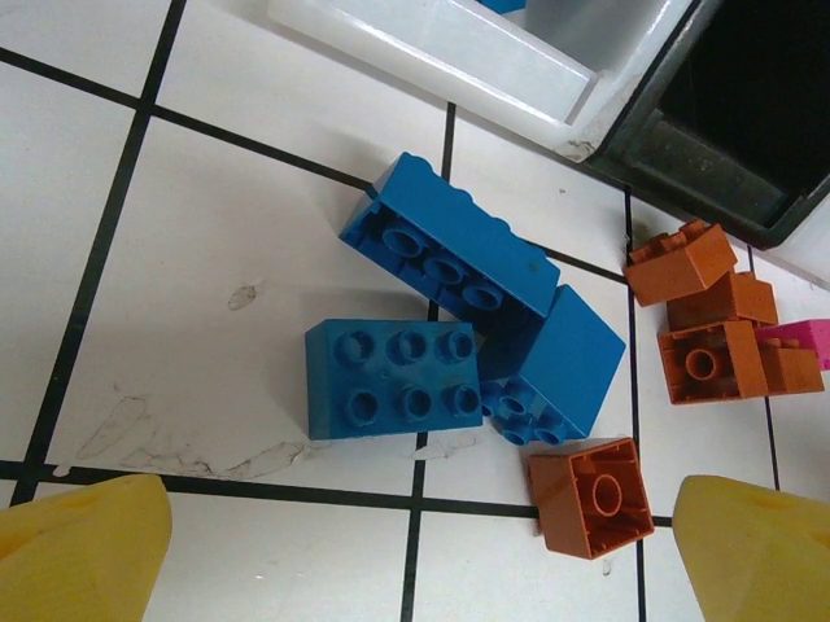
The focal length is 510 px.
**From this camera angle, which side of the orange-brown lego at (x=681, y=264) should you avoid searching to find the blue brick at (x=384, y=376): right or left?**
right

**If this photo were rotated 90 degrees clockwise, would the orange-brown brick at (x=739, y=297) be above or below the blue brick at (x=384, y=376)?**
below

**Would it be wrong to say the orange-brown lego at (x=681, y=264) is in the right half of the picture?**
no

